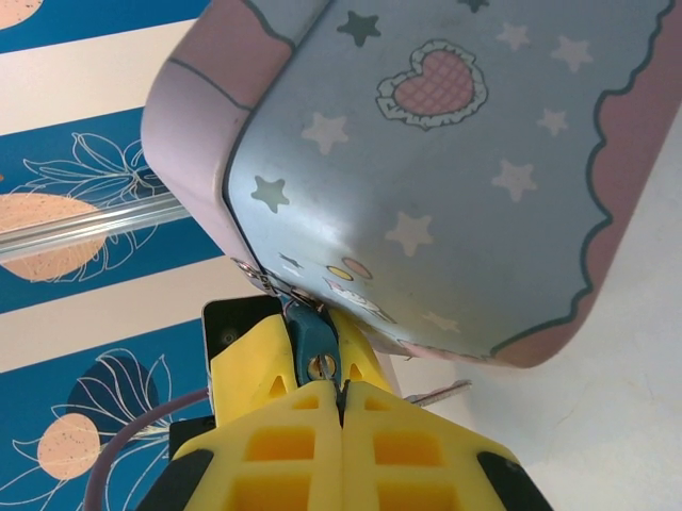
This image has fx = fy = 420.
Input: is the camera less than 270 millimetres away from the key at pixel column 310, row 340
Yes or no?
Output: Yes.
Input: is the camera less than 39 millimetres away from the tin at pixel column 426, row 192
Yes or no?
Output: No.
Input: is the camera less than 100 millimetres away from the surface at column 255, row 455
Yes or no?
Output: Yes.
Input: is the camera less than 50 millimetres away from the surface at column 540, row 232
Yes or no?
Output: No.
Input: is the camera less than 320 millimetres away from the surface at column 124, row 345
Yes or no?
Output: No.
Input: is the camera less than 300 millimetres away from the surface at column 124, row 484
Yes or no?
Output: No.
